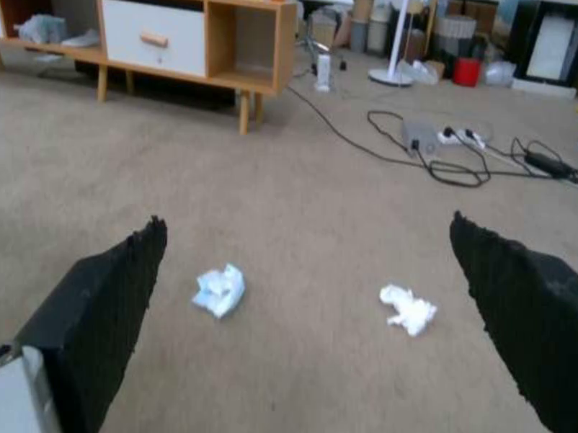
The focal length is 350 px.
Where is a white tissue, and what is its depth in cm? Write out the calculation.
Location: (415, 313)
Edge pixels: (395, 324), (412, 293)
Apparent span = √((412 − 395)² + (324 − 293)²) = 35 px
Actual span ≈ 7.5 cm
Distance = focal length × actual span / apparent span = 350 × 7.5 / 35 = 75.0 cm
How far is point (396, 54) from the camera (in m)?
2.485
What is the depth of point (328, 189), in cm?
114.4
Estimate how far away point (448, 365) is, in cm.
64.8
